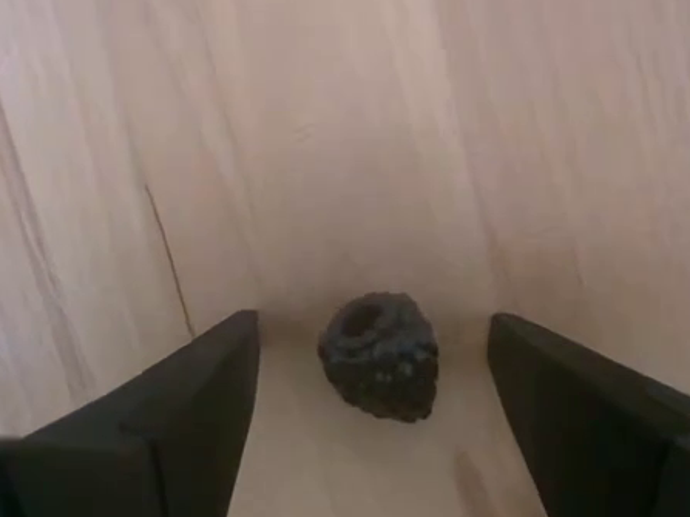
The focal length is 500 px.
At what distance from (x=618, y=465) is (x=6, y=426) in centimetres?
12.3

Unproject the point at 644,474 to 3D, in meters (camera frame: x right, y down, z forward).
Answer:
(0.039, 0.028, 0.065)

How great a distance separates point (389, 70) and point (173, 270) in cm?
6.1

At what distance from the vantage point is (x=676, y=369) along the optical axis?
0.10 metres

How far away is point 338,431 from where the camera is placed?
10.9 cm

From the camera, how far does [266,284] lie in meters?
0.10

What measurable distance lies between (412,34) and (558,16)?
0.091 feet

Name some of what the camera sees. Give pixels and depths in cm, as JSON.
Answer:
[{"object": "small dark knobbly berry", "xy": [377, 355], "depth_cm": 9.0}]

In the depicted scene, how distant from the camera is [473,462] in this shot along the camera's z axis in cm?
10.8

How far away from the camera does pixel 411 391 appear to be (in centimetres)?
9.2

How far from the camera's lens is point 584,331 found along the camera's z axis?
0.10 metres

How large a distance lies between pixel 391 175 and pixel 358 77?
2.0 cm

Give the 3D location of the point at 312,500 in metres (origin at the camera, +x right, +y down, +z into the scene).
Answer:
(-0.007, 0.054, 0.111)

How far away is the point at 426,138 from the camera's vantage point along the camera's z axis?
9.9 cm

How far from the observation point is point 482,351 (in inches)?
4.13
